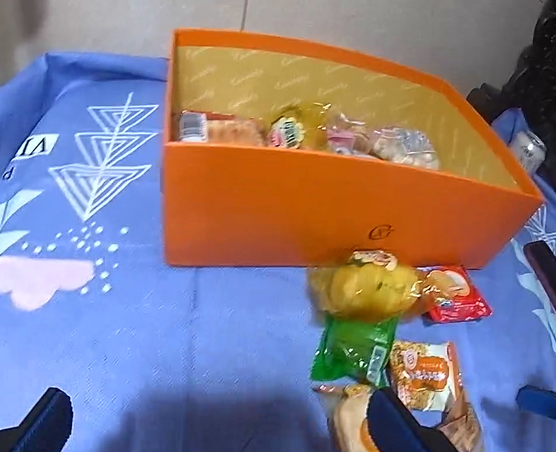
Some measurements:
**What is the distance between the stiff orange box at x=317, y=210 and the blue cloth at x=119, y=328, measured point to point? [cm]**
16

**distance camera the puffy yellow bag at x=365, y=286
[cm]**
24

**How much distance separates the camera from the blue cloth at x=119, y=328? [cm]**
22

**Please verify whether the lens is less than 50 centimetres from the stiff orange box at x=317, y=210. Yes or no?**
Yes

